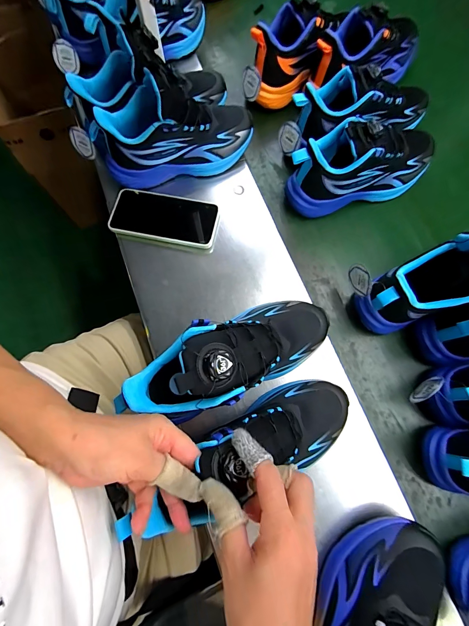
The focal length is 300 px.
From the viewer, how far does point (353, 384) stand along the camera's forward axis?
0.427 m

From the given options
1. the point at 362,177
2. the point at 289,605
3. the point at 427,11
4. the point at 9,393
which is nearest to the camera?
the point at 289,605

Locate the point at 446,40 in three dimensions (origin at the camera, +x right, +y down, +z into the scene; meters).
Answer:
(0.548, -0.702, 0.773)

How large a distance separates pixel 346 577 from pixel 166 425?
26.0 cm

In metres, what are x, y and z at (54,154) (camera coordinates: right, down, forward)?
(-0.532, -0.466, 0.885)

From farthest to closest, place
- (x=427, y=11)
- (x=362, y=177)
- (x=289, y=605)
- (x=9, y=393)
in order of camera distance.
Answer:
(x=427, y=11), (x=362, y=177), (x=9, y=393), (x=289, y=605)

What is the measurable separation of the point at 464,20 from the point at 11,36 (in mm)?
1237

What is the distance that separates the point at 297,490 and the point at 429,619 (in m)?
0.204

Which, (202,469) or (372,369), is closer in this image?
(202,469)

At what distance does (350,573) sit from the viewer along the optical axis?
31.7 centimetres

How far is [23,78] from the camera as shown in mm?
996

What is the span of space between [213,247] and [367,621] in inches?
18.06

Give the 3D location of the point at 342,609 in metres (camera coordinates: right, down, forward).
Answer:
(0.109, 0.297, 0.301)

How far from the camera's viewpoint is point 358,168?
415 mm

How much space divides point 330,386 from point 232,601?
8.92 inches

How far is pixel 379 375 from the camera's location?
431 mm

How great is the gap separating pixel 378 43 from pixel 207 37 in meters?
0.354

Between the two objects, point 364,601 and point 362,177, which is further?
point 362,177

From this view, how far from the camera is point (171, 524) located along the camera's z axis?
0.269 m

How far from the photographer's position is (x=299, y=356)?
36.3 centimetres

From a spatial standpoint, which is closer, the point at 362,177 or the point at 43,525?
the point at 43,525

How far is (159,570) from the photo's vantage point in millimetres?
354

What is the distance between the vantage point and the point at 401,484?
0.390 m
